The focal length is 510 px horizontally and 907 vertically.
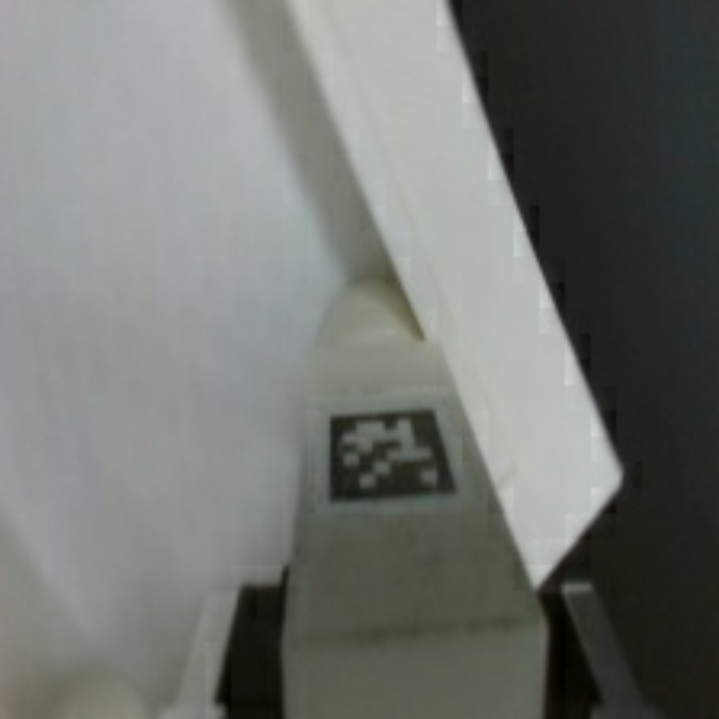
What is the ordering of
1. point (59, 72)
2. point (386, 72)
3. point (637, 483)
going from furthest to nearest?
point (637, 483)
point (59, 72)
point (386, 72)

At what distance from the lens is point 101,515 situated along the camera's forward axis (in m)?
0.157

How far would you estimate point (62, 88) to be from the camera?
0.440 feet

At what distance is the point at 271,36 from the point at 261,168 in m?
0.019

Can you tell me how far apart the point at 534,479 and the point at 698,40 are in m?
0.081

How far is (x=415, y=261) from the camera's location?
119 mm

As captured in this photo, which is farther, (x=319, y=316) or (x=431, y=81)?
(x=319, y=316)

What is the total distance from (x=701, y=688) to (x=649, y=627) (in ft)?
0.086

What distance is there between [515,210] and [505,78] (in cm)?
3.2

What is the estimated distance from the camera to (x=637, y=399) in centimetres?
15.5

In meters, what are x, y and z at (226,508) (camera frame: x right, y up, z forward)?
(-0.043, -0.027, 0.158)

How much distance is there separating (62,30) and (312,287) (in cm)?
7.4

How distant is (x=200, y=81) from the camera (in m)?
0.134

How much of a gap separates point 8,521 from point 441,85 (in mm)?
149

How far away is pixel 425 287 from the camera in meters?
0.120

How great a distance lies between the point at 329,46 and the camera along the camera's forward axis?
0.110 meters

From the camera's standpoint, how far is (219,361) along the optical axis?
149 mm

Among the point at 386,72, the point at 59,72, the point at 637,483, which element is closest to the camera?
the point at 386,72

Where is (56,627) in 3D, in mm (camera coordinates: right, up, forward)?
(-100, -50, 164)

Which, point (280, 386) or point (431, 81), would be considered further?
point (280, 386)

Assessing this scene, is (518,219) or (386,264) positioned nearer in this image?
(518,219)

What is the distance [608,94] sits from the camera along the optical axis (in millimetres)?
139

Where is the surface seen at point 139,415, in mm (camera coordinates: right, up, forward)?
(-67, -10, 152)
